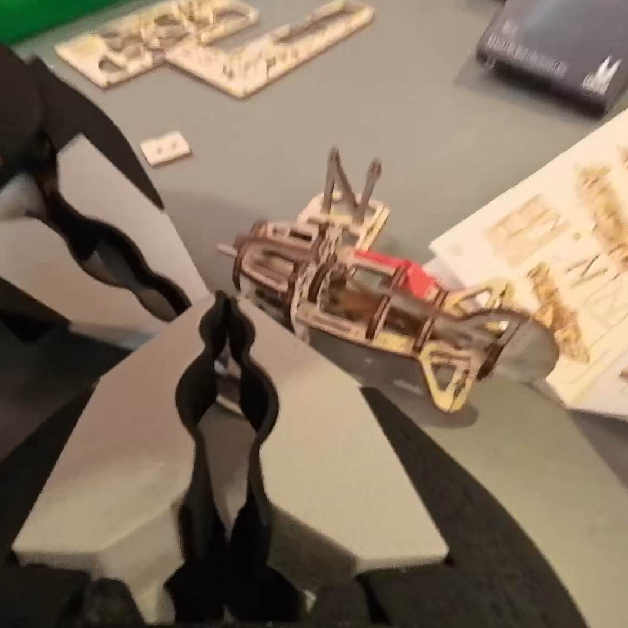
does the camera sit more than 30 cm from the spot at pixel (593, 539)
No.
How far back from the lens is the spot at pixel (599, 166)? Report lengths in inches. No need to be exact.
About 10 in.
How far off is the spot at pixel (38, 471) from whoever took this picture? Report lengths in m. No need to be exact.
About 0.07 m.
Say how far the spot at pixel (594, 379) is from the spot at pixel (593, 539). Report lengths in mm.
About 69 mm.
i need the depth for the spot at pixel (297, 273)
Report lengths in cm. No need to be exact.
About 18 cm.
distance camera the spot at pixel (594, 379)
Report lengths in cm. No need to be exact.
About 22 cm.
